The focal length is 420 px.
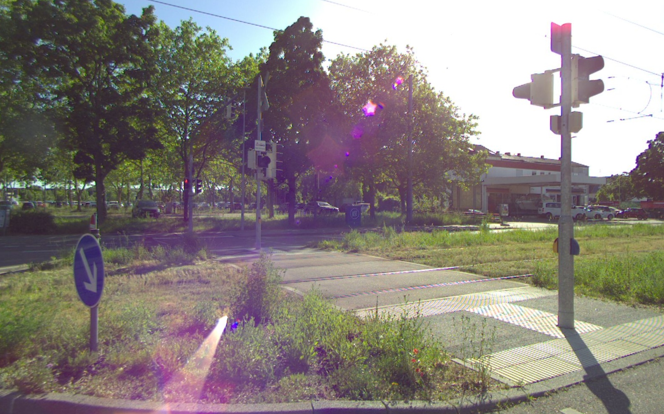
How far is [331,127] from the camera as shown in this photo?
27884 millimetres

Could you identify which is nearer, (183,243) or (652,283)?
(652,283)

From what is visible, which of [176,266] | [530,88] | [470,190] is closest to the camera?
[530,88]

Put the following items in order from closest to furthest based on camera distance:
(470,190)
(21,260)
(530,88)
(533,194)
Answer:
(530,88) → (21,260) → (470,190) → (533,194)

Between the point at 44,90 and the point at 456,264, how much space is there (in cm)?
2804

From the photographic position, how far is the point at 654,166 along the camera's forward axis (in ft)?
201

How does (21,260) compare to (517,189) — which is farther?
(517,189)

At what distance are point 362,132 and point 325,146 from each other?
4186 millimetres

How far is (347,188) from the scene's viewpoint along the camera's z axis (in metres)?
66.4

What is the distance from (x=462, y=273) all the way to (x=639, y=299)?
9.63 feet

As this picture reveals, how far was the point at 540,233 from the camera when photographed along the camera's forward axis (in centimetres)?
1814

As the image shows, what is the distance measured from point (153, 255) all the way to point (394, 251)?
6.56m

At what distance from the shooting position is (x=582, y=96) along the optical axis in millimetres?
5233

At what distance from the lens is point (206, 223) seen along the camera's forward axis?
89.2 feet

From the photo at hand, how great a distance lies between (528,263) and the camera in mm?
10038

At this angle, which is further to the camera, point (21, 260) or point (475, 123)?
point (475, 123)

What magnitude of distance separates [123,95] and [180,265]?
709 inches

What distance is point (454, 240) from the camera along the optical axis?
1553 cm

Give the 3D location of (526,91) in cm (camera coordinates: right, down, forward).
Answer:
(242, -139, 529)

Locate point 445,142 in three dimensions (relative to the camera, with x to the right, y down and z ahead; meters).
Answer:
(11.68, -6.38, 43.40)

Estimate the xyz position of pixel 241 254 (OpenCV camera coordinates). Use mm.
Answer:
(-2528, 1280, 11534)

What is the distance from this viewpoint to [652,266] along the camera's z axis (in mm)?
8652

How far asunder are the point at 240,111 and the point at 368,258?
2309 cm
